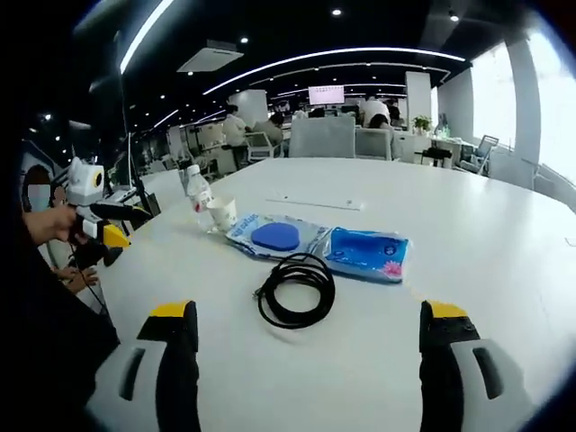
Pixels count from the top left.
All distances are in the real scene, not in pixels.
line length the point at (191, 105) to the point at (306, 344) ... 6358 millimetres
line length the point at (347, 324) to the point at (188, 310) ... 211 millimetres
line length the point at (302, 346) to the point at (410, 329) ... 147 millimetres
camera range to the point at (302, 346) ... 204 millimetres
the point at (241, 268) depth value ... 345 millimetres
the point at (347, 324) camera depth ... 226 millimetres
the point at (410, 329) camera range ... 196 millimetres
